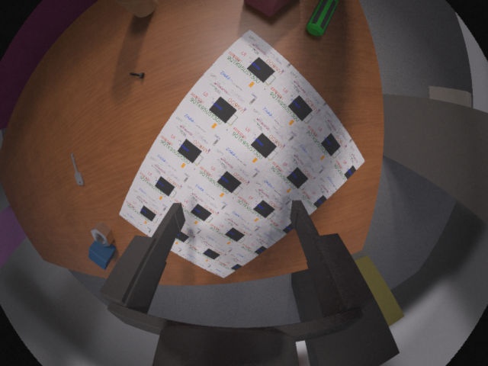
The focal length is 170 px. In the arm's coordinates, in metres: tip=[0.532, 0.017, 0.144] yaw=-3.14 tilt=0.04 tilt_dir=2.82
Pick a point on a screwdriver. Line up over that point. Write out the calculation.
Screwdriver: at (321, 17)
Where the gripper would land: (236, 186)
Gap right in the picture ≈ 0.090 m
Gap up in the picture ≈ 0.192 m
Picture right, in the arm's axes = (cos(yaw), sin(yaw)) = (cos(-3.14), sin(-3.14)) = (-1.000, -0.002)
Picture up, in the arm's axes = (-sin(yaw), cos(yaw)) = (0.002, -1.000)
Move = gap right · picture right + gap up · picture up = 0.090 · (-1.000, -0.002) + 0.192 · (0.002, -1.000) = (-0.090, -0.192) m
Goal = tip + move = (0.532, 0.017) + (-0.090, -0.192) = (0.442, -0.175) m
Length of the move = √((-0.090)² + (-0.192)²) = 0.212 m
Lined up already (within 0.02 m)? 0.212 ≥ 0.02, so no
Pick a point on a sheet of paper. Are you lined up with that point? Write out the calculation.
Sheet of paper: at (241, 158)
Where the gripper would land: (236, 186)
Gap right in the picture ≈ 0.006 m
Gap up in the picture ≈ 0.033 m
Picture right, in the arm's axes = (cos(yaw), sin(yaw)) = (cos(-3.14), sin(-3.14)) = (-1.000, -0.002)
Picture up, in the arm's axes = (-sin(yaw), cos(yaw)) = (0.002, -1.000)
Move = gap right · picture right + gap up · picture up = 0.006 · (-1.000, -0.002) + 0.033 · (0.002, -1.000) = (-0.006, -0.033) m
Goal = tip + move = (0.532, 0.017) + (-0.006, -0.033) = (0.526, -0.016) m
Length of the move = √((-0.006)² + (-0.033)²) = 0.034 m
Lined up (within 0.02 m)? 0.034 ≥ 0.02, so no
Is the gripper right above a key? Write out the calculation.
Key: at (77, 174)
Where the gripper would land: (236, 186)
Gap right in the picture ≈ -0.252 m
Gap up in the picture ≈ 0.032 m
Picture right, in the arm's axes = (cos(yaw), sin(yaw)) = (cos(-3.14), sin(-3.14)) = (-1.000, -0.002)
Picture up, in the arm's axes = (-sin(yaw), cos(yaw)) = (0.002, -1.000)
Move = gap right · picture right + gap up · picture up = -0.252 · (-1.000, -0.002) + 0.032 · (0.002, -1.000) = (0.252, -0.031) m
Goal = tip + move = (0.532, 0.017) + (0.252, -0.031) = (0.784, -0.014) m
Length of the move = √(0.252² + (-0.031)²) = 0.254 m
Lined up (within 0.02 m)? 0.254 ≥ 0.02, so no
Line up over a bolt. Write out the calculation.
Bolt: at (139, 75)
Where the gripper would land: (236, 186)
Gap right in the picture ≈ -0.097 m
Gap up in the picture ≈ 0.137 m
Picture right, in the arm's axes = (cos(yaw), sin(yaw)) = (cos(-3.14), sin(-3.14)) = (-1.000, -0.002)
Picture up, in the arm's axes = (-sin(yaw), cos(yaw)) = (0.002, -1.000)
Move = gap right · picture right + gap up · picture up = -0.097 · (-1.000, -0.002) + 0.137 · (0.002, -1.000) = (0.097, -0.137) m
Goal = tip + move = (0.532, 0.017) + (0.097, -0.137) = (0.629, -0.120) m
Length of the move = √(0.097² + (-0.137)²) = 0.168 m
Lined up already (within 0.02 m)? 0.168 ≥ 0.02, so no
